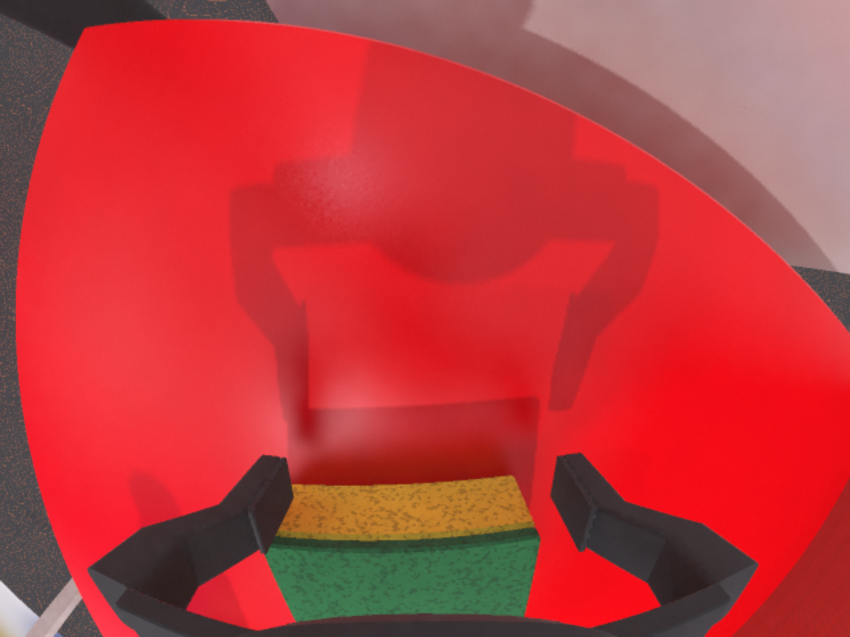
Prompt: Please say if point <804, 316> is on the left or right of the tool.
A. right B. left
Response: A

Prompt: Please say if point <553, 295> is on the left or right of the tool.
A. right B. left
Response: A

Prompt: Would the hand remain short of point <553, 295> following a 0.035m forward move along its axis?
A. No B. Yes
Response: A

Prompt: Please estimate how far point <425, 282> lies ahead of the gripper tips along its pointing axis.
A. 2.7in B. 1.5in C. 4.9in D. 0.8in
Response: D

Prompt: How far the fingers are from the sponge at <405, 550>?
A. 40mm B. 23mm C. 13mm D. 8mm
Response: B

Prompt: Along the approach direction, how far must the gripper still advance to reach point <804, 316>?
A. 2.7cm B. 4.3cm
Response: A

